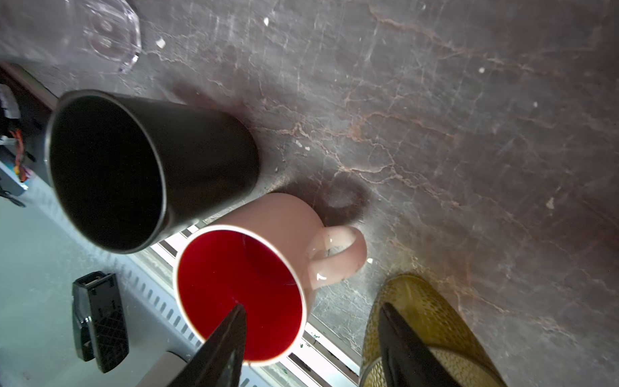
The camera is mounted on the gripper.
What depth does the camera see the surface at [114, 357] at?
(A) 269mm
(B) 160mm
(A)
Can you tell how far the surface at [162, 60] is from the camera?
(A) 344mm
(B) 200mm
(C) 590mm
(B)
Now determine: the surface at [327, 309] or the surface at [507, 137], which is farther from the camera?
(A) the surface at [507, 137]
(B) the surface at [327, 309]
(B)
